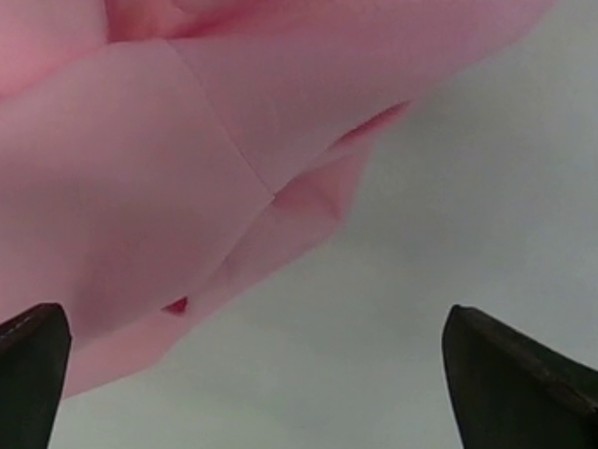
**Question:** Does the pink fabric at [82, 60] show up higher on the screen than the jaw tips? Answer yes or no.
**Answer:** Yes.

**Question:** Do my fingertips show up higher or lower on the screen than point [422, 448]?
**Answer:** Higher.

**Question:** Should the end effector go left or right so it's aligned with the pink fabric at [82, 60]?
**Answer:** left

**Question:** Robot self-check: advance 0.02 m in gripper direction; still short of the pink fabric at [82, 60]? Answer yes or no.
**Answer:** Yes.

